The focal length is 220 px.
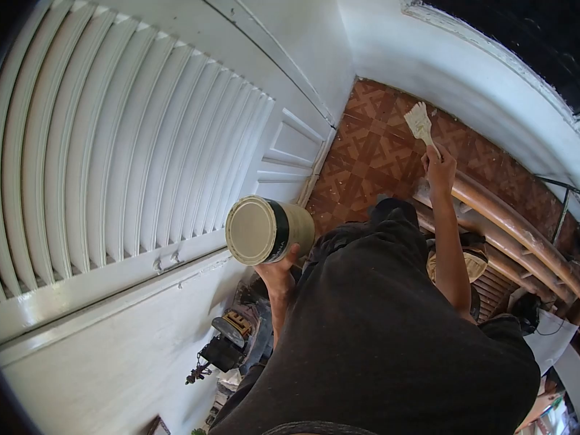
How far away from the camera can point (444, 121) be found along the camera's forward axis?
1.06m

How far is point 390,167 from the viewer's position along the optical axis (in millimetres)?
1250

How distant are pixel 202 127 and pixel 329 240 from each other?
40.6 cm

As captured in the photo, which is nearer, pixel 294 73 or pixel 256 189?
pixel 294 73

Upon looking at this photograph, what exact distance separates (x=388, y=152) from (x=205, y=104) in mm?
1161

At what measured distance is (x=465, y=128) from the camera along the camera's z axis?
3.375ft

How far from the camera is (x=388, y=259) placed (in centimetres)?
34.8

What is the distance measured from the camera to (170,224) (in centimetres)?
47.8

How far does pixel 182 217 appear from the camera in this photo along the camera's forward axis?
20.03 inches

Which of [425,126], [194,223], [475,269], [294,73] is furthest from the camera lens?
[475,269]

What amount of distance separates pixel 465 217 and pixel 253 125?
881 millimetres

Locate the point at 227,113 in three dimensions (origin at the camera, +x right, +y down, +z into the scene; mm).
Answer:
(-152, -245, 476)

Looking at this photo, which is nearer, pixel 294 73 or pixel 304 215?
pixel 304 215

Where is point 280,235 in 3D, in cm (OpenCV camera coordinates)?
(-1.4, 2.7, 33.4)

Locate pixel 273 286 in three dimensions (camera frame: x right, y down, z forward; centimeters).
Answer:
(-3.1, 12.6, 39.7)

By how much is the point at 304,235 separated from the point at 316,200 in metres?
1.08

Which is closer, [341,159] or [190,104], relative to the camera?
[190,104]

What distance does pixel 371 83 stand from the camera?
1189 millimetres

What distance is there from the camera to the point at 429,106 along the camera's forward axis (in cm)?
112.6

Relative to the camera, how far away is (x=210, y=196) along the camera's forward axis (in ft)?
1.91

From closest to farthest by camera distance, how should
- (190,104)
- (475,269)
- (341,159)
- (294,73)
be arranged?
1. (190,104)
2. (294,73)
3. (475,269)
4. (341,159)

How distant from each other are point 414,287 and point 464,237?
2.462 feet

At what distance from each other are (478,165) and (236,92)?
1426 millimetres
